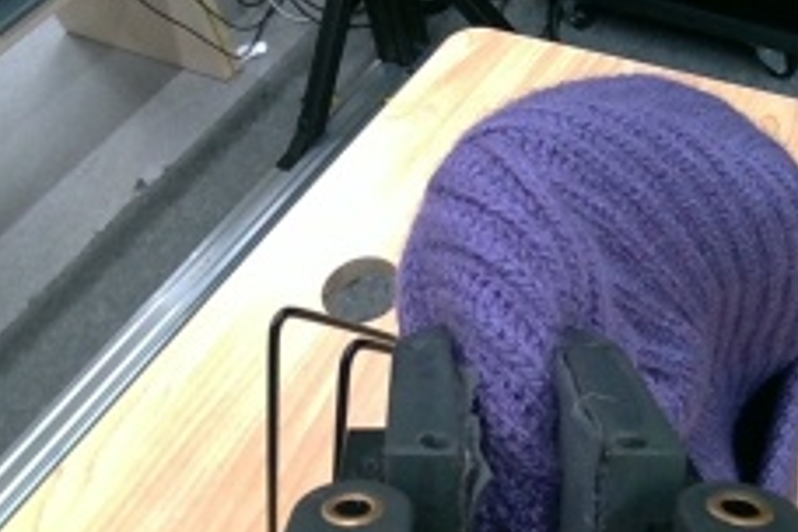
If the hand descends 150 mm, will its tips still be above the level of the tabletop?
Yes.

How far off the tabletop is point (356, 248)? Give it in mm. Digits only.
0

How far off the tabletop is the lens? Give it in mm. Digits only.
342

